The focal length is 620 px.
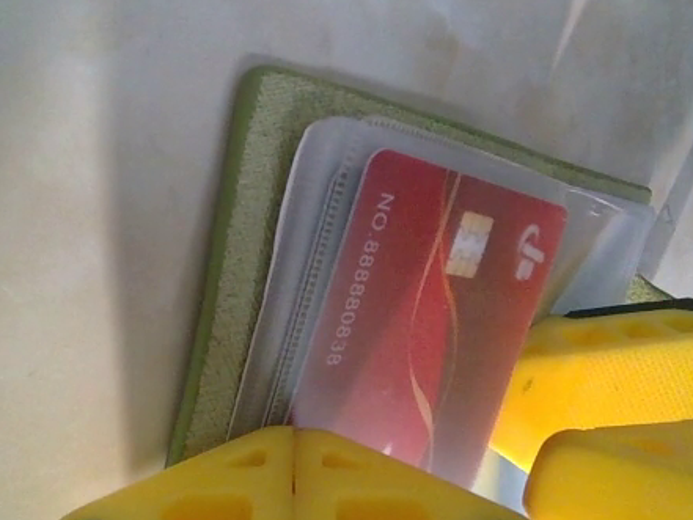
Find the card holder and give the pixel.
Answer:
(244, 214)

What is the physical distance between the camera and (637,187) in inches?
7.41

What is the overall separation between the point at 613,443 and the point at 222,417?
5.9 centimetres

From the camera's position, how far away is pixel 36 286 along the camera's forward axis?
0.217 feet

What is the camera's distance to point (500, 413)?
13.5cm

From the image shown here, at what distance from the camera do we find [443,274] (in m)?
0.105

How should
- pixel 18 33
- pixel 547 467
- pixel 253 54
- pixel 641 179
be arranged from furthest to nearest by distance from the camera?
pixel 641 179 > pixel 547 467 > pixel 253 54 > pixel 18 33

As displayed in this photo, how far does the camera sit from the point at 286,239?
0.279ft

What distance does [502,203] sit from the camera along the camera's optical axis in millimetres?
110

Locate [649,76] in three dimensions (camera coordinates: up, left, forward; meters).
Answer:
(0.051, -0.084, 0.177)

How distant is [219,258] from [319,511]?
0.034 m

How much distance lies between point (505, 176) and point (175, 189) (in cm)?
6.1

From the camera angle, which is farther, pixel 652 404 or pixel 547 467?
pixel 652 404

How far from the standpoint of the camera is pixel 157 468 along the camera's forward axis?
0.087 meters

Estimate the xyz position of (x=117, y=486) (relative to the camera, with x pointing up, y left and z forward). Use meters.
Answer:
(-0.031, 0.031, 0.082)

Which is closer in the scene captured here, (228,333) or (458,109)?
(228,333)

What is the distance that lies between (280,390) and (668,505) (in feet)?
0.182

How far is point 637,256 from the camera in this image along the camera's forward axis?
0.176 m
